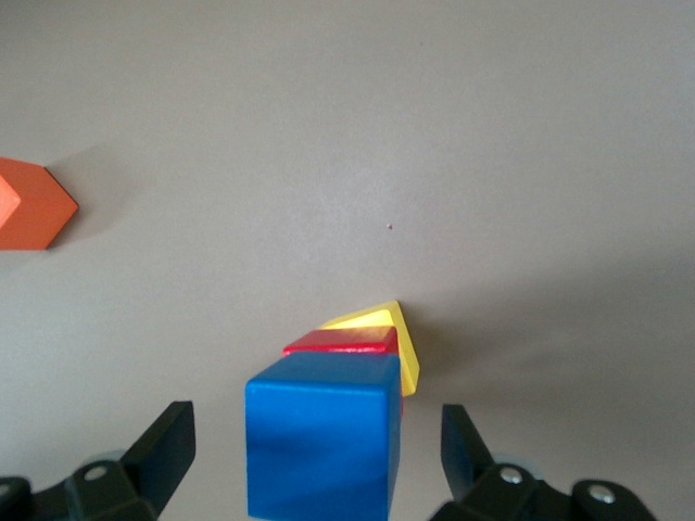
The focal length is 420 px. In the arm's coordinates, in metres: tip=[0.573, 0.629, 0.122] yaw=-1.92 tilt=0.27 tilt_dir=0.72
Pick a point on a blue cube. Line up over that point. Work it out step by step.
Blue cube: pixel (323, 445)
Where the gripper would land: (322, 415)
Error right in the picture ≈ 0.007 m
Error up in the picture ≈ -0.002 m
Picture right, in the arm's axes = (cos(yaw), sin(yaw)) = (cos(-1.92), sin(-1.92)) = (-0.342, -0.940)
Picture up, in the arm's axes = (-sin(yaw), cos(yaw)) = (0.940, -0.342)
Move = error right · picture right + error up · picture up = 0.007 · (-0.342, -0.940) + (-0.002) · (0.940, -0.342) = (-0.004, -0.006) m
Goal = tip + move = (0.573, 0.629) + (-0.004, -0.006) = (0.569, 0.623) m
Length of the move = √((-0.004)² + (-0.006)²) = 0.007 m
Lined up to begin with (within 0.02 m)? 0.007 < 0.02, so yes
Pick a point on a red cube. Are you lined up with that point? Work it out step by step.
Red cube: pixel (341, 343)
Where the gripper would land: (322, 415)
Error right in the picture ≈ -0.001 m
Error up in the picture ≈ 0.022 m
Picture right, in the arm's axes = (cos(yaw), sin(yaw)) = (cos(-1.92), sin(-1.92)) = (-0.342, -0.940)
Picture up, in the arm's axes = (-sin(yaw), cos(yaw)) = (0.940, -0.342)
Move = error right · picture right + error up · picture up = -0.001 · (-0.342, -0.940) + 0.022 · (0.940, -0.342) = (0.021, -0.007) m
Goal = tip + move = (0.573, 0.629) + (0.021, -0.007) = (0.594, 0.622) m
Length of the move = √(0.021² + (-0.007)²) = 0.022 m
Lined up (within 0.02 m)? 0.022 ≥ 0.02, so no
